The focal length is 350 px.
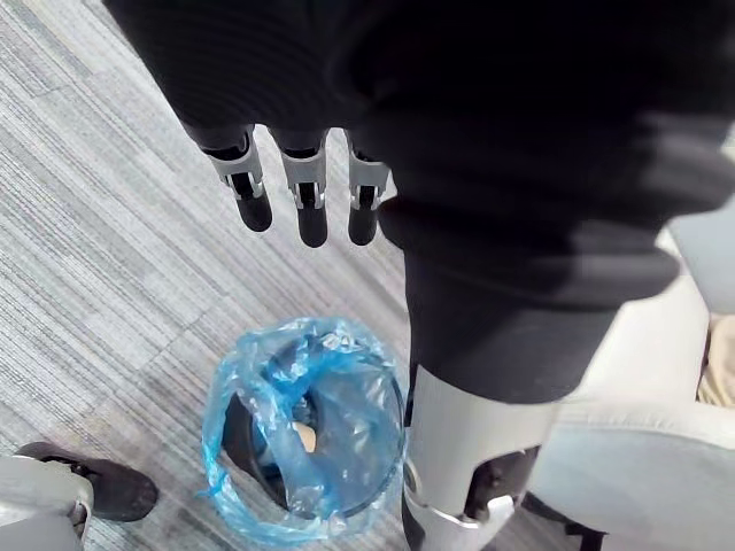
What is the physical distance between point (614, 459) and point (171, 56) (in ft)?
1.996

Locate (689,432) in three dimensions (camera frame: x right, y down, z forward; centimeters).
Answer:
(35.1, 16.3, 38.7)

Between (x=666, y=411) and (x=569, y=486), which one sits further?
(x=569, y=486)

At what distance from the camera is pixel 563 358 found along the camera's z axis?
0.220ft

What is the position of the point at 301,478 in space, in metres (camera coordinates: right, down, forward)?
(-0.081, 0.206, 0.376)

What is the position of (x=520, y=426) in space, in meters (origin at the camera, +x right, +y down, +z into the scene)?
(0.032, 0.031, 0.078)

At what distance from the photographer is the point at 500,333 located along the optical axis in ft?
0.209

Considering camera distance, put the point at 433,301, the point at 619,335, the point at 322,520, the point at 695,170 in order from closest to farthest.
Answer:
the point at 695,170
the point at 433,301
the point at 322,520
the point at 619,335

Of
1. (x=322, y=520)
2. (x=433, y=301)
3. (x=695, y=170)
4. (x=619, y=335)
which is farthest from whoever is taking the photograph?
(x=619, y=335)

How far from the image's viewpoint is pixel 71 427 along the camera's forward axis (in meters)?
0.476

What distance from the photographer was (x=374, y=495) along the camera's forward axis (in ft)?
1.328

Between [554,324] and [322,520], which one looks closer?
[554,324]

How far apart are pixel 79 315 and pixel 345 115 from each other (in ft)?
2.051

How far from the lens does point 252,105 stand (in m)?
0.072

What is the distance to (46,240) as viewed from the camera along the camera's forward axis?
518mm

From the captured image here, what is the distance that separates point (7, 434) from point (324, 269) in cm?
52.1

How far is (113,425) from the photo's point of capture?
19.63 inches

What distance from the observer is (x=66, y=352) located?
1.621 feet

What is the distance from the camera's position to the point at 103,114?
0.607 metres

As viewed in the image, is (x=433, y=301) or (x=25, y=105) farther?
(x=25, y=105)

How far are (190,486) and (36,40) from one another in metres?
0.790

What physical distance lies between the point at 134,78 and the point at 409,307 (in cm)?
83.5

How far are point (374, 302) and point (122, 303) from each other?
455 mm
